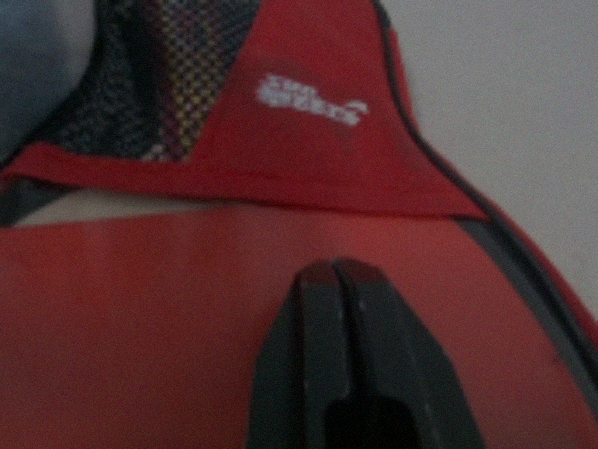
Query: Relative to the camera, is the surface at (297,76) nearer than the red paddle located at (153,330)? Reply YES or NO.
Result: NO
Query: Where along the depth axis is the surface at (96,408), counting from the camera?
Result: about 8.7 cm
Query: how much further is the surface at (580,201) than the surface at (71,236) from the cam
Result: about 5.7 cm
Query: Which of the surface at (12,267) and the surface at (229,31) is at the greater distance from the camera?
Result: the surface at (229,31)
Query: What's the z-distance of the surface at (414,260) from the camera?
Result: about 11.5 cm
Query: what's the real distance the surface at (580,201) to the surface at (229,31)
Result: about 14.0 cm
